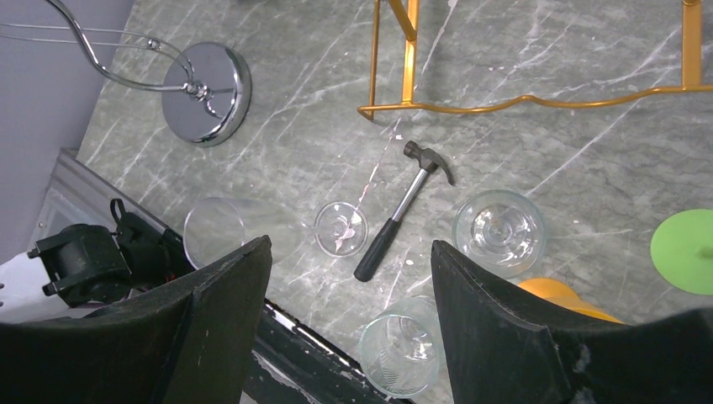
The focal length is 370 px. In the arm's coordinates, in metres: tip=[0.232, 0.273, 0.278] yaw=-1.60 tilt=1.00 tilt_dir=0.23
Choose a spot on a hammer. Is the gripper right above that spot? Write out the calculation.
Hammer: pixel (426, 156)
Where the gripper would land: (452, 236)
Offset right in the picture: about -0.023 m
Offset up in the picture: about 0.085 m
Picture right, in the arm's axes = (cos(yaw), sin(yaw)) = (cos(-1.60), sin(-1.60)) = (-0.029, -1.000)
Picture up, in the arm's axes = (-sin(yaw), cos(yaw)) = (1.000, -0.029)
Move = offset right * picture right + offset up * picture up = -0.023 * (-0.029, -1.000) + 0.085 * (1.000, -0.029) = (0.086, 0.021) m
New position = tip + move = (0.232, 0.273) + (0.086, 0.021) = (0.318, 0.294) m
Distance to move = sqrt(0.086^2 + 0.021^2) = 0.089 m
Lined up (within 0.02 m)? 0.089 >= 0.02, so no
